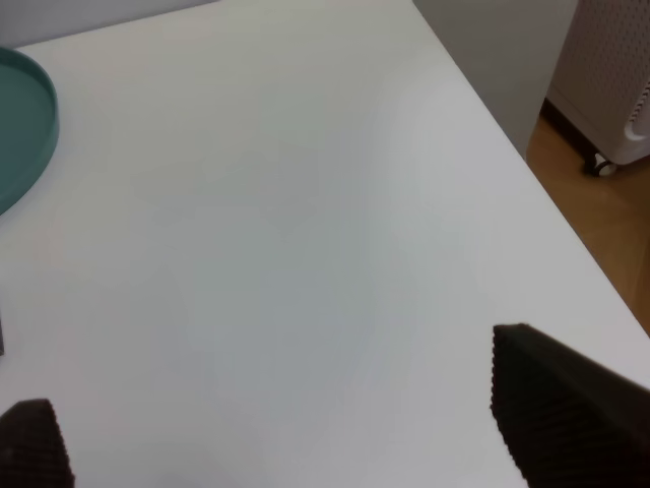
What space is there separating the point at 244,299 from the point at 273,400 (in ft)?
0.256

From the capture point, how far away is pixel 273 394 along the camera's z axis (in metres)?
0.384

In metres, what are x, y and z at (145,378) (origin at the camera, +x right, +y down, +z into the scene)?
(-0.115, 0.085, 0.394)

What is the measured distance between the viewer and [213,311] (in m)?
0.424

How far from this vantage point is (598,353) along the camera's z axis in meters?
0.394

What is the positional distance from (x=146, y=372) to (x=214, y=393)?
0.048 meters

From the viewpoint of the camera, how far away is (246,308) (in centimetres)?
42.4

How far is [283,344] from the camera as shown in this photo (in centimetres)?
40.6

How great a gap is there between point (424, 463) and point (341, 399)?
6.1cm

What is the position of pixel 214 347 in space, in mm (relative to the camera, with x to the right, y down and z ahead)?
(-74, 67, 406)

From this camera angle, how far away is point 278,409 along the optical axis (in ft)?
1.241

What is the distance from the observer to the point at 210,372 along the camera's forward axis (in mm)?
395

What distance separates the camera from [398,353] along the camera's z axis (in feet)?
1.308

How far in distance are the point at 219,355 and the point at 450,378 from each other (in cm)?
14.8

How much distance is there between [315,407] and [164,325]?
11.9 centimetres

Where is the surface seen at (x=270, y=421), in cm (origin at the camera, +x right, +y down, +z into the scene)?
(-3.4, 10.6, 37.3)

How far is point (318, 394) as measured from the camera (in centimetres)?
38.3

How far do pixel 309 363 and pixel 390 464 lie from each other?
0.080 metres
